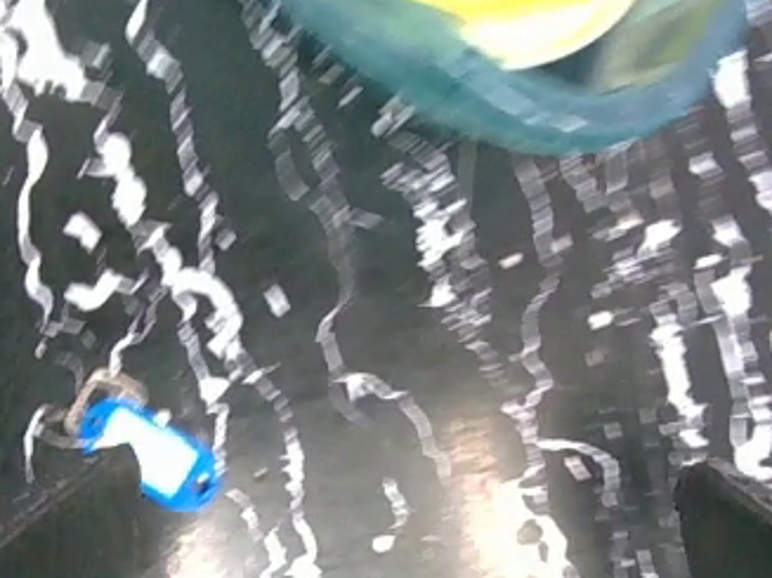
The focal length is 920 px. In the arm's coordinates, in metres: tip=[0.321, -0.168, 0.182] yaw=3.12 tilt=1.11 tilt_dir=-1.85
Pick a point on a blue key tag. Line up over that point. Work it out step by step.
Blue key tag: at (178, 470)
Going straight down, the gripper lands at: (178, 494)
Error right in the picture ≈ 0.000 m
Error up in the picture ≈ 0.008 m
Picture right, in the arm's axes = (cos(yaw), sin(yaw)) = (cos(3.12), sin(3.12)) = (-1.000, 0.022)
Picture up, in the arm's axes = (-sin(yaw), cos(yaw)) = (-0.022, -1.000)
Move = error right × picture right + error up × picture up = 0.000 × (-1.000, 0.022) + 0.008 × (-0.022, -1.000) = (0.000, -0.008) m
Goal = tip + move = (0.321, -0.168) + (0.000, -0.008) = (0.321, -0.176) m
Length of the move = √(0.000² + (-0.008)²) = 0.008 m
Lined up before moving (within 0.02 m)? 0.008 < 0.02, so yes
